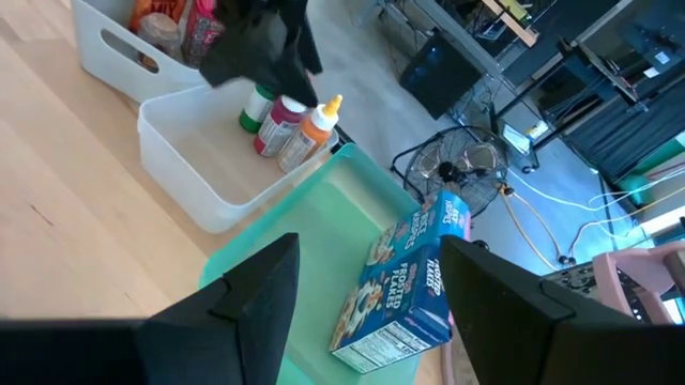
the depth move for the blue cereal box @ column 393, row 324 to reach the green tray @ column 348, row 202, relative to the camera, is farther
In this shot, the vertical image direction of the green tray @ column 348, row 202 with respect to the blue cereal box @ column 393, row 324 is up.
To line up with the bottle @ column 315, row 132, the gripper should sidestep left.
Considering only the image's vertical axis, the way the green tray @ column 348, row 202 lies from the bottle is down.
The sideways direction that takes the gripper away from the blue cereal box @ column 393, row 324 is left.
